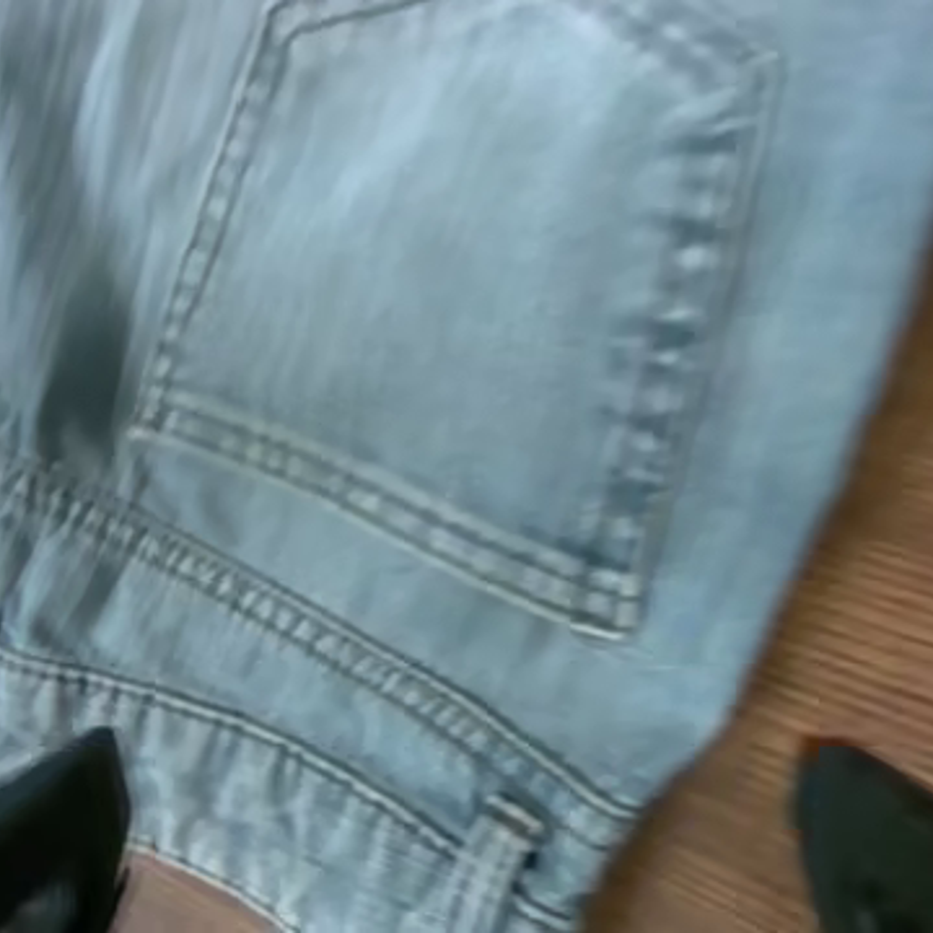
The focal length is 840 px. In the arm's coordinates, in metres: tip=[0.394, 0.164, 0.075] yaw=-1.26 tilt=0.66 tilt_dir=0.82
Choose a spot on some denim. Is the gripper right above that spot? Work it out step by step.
Denim: pixel (276, 348)
Going straight down, the gripper lands at: (626, 684)
Error right in the picture ≈ -0.089 m
Error up in the picture ≈ 0.080 m
Picture right, in the arm's axes = (cos(yaw), sin(yaw)) = (cos(-1.26), sin(-1.26)) = (0.306, -0.952)
Picture up, in the arm's axes = (-sin(yaw), cos(yaw)) = (0.952, 0.306)
Move = error right * picture right + error up * picture up = -0.089 * (0.306, -0.952) + 0.080 * (0.952, 0.306) = (0.049, 0.109) m
New position = tip + move = (0.394, 0.164) + (0.049, 0.109) = (0.443, 0.273) m
Length of the move = sqrt(0.049^2 + 0.109^2) = 0.120 m
Lined up (within 0.02 m)? 0.120 >= 0.02, so no
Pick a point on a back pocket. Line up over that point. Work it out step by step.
Back pocket: pixel (449, 296)
Going straight down, the gripper lands at: (626, 684)
Error right in the picture ≈ -0.039 m
Error up in the picture ≈ 0.087 m
Picture right, in the arm's axes = (cos(yaw), sin(yaw)) = (cos(-1.26), sin(-1.26)) = (0.306, -0.952)
Picture up, in the arm's axes = (-sin(yaw), cos(yaw)) = (0.952, 0.306)
Move = error right * picture right + error up * picture up = -0.039 * (0.306, -0.952) + 0.087 * (0.952, 0.306) = (0.071, 0.064) m
New position = tip + move = (0.394, 0.164) + (0.071, 0.064) = (0.465, 0.228) m
Length of the move = sqrt(0.071^2 + 0.064^2) = 0.096 m
Lined up before moving (within 0.02 m)? 0.096 >= 0.02, so no
